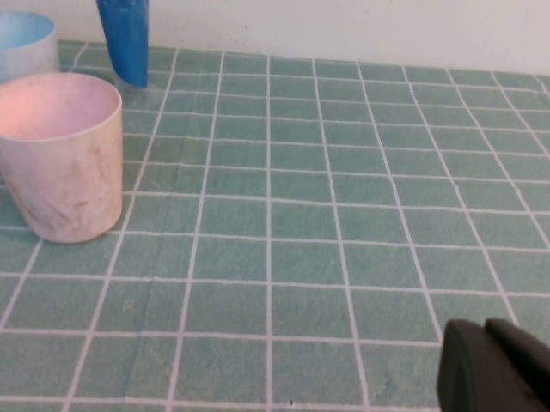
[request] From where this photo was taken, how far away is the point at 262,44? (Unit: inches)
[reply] 21.2 in
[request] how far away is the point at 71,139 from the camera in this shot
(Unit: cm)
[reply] 25.4 cm
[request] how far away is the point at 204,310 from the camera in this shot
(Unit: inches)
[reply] 11.3 in
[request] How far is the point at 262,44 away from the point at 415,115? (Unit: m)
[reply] 0.177 m
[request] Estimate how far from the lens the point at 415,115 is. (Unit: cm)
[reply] 46.8 cm
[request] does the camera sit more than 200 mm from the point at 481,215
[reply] Yes
